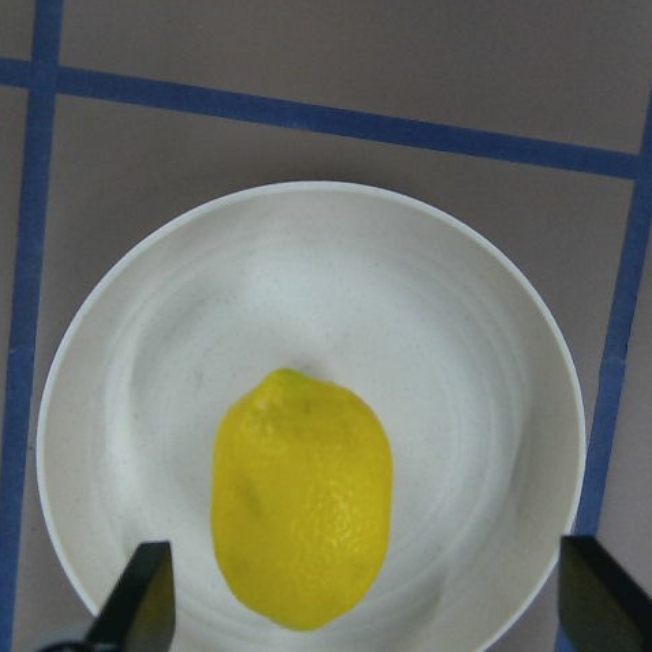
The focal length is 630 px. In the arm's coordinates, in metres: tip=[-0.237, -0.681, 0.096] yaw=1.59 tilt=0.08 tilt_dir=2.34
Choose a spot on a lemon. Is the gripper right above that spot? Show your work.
Lemon: pixel (302, 464)
Spot straight below the gripper: (349, 511)
Offset right in the image ≈ -0.014 m
Offset up in the image ≈ 0.014 m
Image right, in the arm's axes = (cos(yaw), sin(yaw)) = (cos(1.59), sin(1.59)) = (-0.019, 1.000)
Image up, in the arm's axes = (-sin(yaw), cos(yaw)) = (-1.000, -0.019)
Move = offset right × image right + offset up × image up = -0.014 × (-0.019, 1.000) + 0.014 × (-1.000, -0.019) = (-0.014, -0.014) m
New position = tip + move = (-0.237, -0.681) + (-0.014, -0.014) = (-0.251, -0.695) m
Length of the move = √((-0.014)² + (-0.014)²) = 0.01980 m
Lined up (within 0.02 m)? 0.01980 < 0.02, so yes
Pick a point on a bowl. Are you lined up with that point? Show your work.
Bowl: pixel (349, 284)
Spot straight below the gripper: (349, 511)
Offset right in the image ≈ 0.007 m
Offset up in the image ≈ 0.068 m
Image right, in the arm's axes = (cos(yaw), sin(yaw)) = (cos(1.59), sin(1.59)) = (-0.019, 1.000)
Image up, in the arm's axes = (-sin(yaw), cos(yaw)) = (-1.000, -0.019)
Move = offset right × image right + offset up × image up = 0.007 × (-0.019, 1.000) + 0.068 × (-1.000, -0.019) = (-0.068, 0.006) m
New position = tip + move = (-0.237, -0.681) + (-0.068, 0.006) = (-0.305, -0.675) m
Length of the move = √((-0.068)² + 0.006²) = 0.068 m
Lined up (within 0.02 m)? 0.068 ≥ 0.02, so no
